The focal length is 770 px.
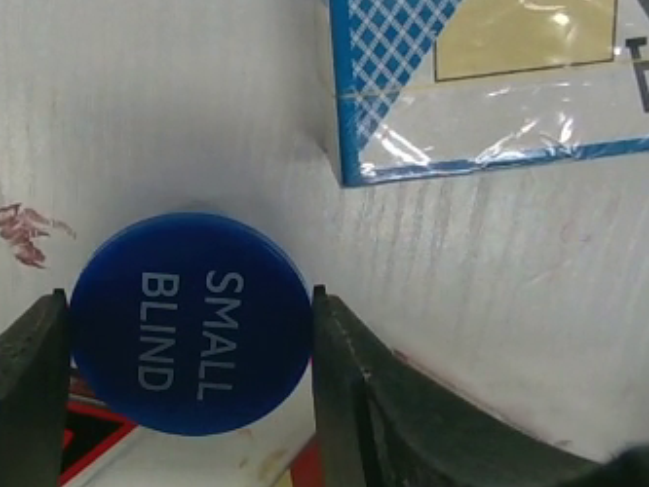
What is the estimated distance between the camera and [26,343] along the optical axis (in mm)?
111

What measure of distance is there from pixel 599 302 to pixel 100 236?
0.368ft

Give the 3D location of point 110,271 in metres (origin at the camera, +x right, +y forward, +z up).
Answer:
(-0.040, 0.138, -0.005)

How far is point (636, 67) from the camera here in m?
0.139

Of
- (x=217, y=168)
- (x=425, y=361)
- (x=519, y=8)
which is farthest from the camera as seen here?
(x=425, y=361)

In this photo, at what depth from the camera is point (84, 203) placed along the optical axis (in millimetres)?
155

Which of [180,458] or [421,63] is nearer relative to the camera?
[421,63]

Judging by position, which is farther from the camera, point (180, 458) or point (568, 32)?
point (180, 458)

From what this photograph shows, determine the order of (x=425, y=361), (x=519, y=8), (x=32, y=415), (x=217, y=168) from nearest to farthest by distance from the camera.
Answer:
(x=32, y=415) → (x=519, y=8) → (x=217, y=168) → (x=425, y=361)

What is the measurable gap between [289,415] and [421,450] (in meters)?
0.110

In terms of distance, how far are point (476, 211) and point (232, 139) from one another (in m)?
0.054

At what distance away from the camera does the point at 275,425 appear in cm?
18.4

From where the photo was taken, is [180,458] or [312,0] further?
[180,458]

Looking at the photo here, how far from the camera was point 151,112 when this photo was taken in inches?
5.90

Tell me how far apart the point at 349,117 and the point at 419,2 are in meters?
0.022

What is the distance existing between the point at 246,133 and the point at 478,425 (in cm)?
8.6

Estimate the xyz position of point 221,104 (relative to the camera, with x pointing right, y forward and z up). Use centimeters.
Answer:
(-2.1, 15.1, 2.8)

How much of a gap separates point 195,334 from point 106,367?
0.019 metres

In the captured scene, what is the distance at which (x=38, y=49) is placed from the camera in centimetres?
14.2

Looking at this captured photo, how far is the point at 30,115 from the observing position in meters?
0.147

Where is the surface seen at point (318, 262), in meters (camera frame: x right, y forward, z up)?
(-0.002, 0.168, -0.004)

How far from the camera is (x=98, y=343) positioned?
5.64 inches

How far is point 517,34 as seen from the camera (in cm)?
13.3
